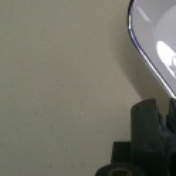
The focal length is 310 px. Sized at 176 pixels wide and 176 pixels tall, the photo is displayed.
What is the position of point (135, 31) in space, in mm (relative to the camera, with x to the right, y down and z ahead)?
(22, -26, 142)

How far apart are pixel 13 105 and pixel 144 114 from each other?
0.244ft

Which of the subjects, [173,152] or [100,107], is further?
[100,107]

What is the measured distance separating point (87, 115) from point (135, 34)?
43 mm

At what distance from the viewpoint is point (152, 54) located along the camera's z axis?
138mm

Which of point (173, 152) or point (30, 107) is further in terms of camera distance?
point (30, 107)

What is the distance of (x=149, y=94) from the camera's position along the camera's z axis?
0.430 feet

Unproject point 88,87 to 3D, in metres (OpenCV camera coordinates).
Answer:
(0.001, 0.000, 0.141)

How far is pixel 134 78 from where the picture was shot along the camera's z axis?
0.136m

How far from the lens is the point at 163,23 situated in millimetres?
144

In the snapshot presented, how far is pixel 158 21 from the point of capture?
0.145m

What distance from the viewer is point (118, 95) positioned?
13.5cm

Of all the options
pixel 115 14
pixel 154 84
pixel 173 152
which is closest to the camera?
pixel 173 152

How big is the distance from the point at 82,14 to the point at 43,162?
7.6 centimetres

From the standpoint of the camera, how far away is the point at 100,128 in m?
0.130

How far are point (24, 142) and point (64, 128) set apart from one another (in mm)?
18

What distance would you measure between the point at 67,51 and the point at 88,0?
31mm

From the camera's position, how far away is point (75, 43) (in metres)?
0.153

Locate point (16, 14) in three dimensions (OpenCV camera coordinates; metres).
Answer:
(-0.036, -0.038, 0.172)

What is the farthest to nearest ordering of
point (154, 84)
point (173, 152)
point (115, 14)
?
point (115, 14)
point (154, 84)
point (173, 152)

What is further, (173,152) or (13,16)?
(13,16)

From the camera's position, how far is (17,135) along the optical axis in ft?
0.457

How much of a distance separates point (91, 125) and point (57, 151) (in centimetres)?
1.8
